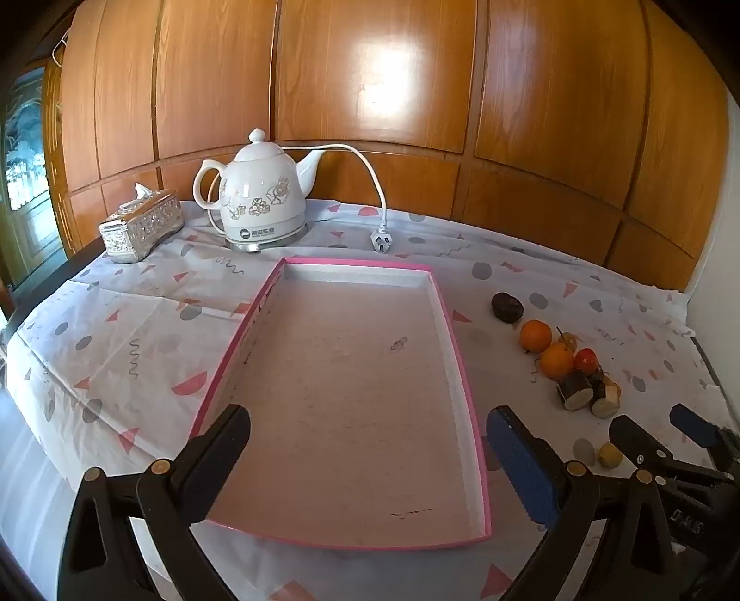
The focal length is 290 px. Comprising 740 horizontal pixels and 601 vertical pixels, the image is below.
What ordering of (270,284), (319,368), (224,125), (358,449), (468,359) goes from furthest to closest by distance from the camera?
1. (224,125)
2. (270,284)
3. (468,359)
4. (319,368)
5. (358,449)

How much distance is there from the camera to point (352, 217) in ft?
1.651

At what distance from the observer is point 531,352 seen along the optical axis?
0.282 meters

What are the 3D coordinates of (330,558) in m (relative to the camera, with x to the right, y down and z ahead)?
(-0.022, 0.142, 0.126)

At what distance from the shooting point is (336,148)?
467 millimetres

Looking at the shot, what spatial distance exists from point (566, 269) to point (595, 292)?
105 mm

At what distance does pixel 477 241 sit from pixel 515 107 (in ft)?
0.917

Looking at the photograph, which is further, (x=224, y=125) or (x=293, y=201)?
(x=224, y=125)

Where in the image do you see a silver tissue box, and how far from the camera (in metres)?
(141, 226), 0.390 metres

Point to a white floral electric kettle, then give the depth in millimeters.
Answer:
(261, 199), 374 millimeters

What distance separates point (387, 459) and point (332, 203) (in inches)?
18.43

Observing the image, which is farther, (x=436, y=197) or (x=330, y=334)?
(x=436, y=197)

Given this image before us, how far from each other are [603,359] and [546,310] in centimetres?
11.3

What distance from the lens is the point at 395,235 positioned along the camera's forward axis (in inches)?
19.07

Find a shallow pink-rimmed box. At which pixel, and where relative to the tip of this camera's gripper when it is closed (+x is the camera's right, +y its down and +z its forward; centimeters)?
[456,351], offset (7.4, -1.0, 9.5)

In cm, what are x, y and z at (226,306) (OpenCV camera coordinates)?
(-16.5, -1.8, 30.5)

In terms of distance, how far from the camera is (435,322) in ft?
0.949

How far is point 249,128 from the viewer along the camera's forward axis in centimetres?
45.7

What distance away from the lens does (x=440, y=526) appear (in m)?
0.140

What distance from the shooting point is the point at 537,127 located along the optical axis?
0.356 metres
